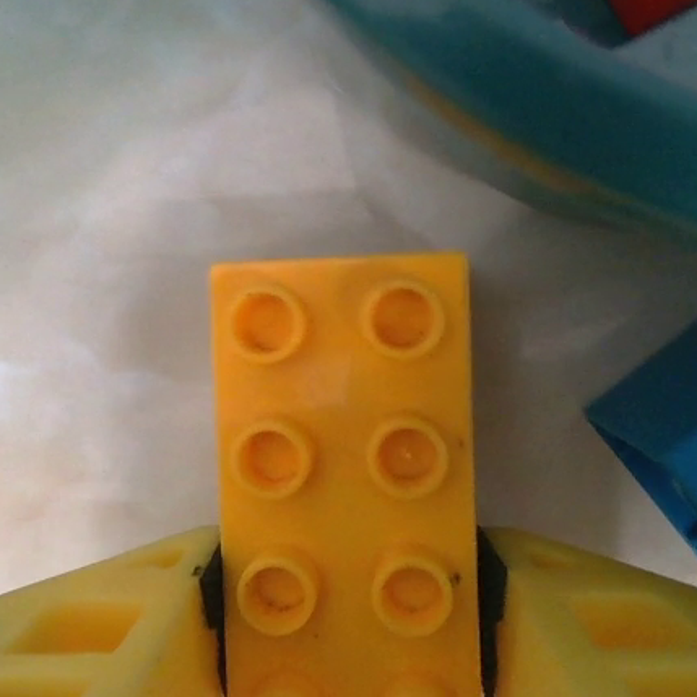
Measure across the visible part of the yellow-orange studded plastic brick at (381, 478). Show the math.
True span ≈ 3.0 cm
Endpoints: (222, 484), (472, 476)
Span in the image = sqrt((472 - 222)^2 + (484 - 476)^2) = 250 px
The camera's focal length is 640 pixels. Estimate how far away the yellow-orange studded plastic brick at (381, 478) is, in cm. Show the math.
Depth = focal length * true span / span in the image = 640 * 3.0 / 250 = 7.7 cm
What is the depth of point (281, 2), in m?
0.097
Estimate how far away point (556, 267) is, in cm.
9.3
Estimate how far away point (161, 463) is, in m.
0.099
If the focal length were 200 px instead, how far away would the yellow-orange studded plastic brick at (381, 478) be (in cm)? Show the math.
Depth = focal length * true span / span in the image = 200 * 3.0 / 250 = 2.4 cm
